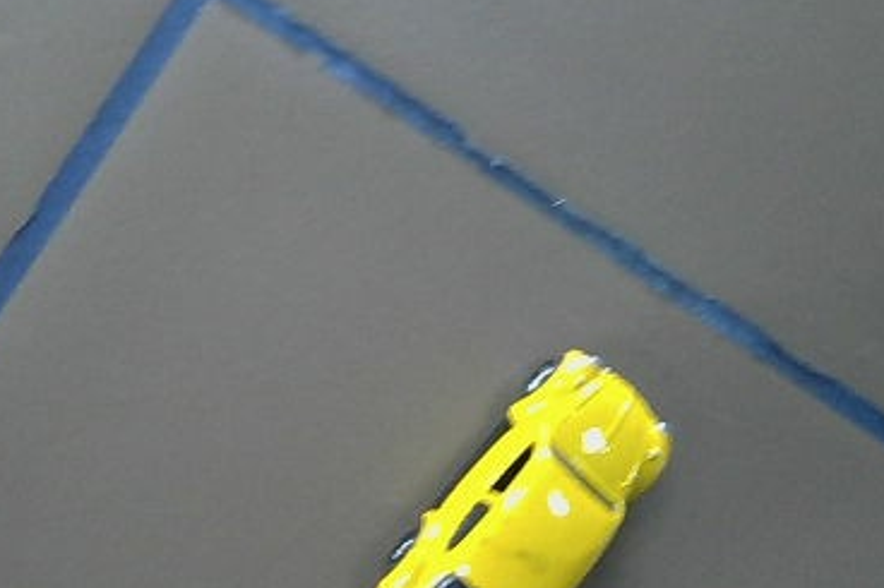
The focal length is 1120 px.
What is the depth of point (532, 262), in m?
0.372
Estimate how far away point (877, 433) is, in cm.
38.8
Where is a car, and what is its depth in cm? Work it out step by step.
Position in the image: (491, 562)
Opposite edges: (461, 475), (585, 573)
Span in the image = sqrt((585 - 461)**2 + (573 - 475)**2) = 158 px
Physical span ~ 4.7 cm
Distance = focal length * physical span / span in the image = 1120 * 4.7 / 158 = 33.3 cm
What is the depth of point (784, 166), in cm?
39.4
